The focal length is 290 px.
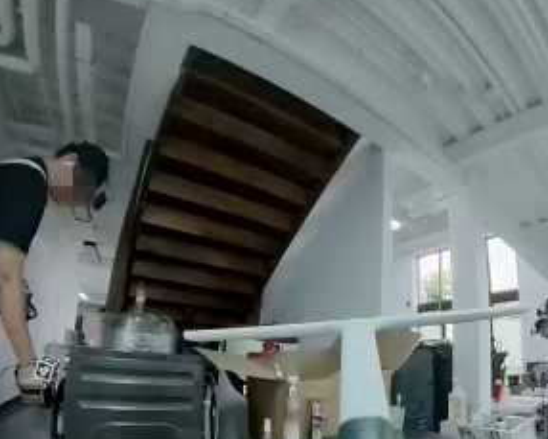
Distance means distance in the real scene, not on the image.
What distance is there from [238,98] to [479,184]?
2167 mm

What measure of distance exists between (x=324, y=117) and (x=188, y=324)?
2.247m

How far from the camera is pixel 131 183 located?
299.3 cm

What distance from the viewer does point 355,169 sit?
91.44 inches

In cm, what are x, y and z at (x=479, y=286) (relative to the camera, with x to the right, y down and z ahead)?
(155.4, 44.5, 179.5)

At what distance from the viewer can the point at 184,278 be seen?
275.9cm

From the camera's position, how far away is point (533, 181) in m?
2.209

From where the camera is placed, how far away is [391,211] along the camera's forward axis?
189.5cm

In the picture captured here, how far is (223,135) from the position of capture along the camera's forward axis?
2.066 m

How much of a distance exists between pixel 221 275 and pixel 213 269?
0.317ft

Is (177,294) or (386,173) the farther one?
(177,294)

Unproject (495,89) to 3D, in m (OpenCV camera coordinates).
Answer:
(1.382, -0.993, 1.603)

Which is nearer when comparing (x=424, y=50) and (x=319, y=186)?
(x=424, y=50)

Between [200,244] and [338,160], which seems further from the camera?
[200,244]

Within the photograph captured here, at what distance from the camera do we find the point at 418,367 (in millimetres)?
1697

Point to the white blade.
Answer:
[349, 328]

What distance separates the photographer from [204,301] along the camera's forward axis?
2948 millimetres

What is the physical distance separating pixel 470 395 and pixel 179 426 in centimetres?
192.7
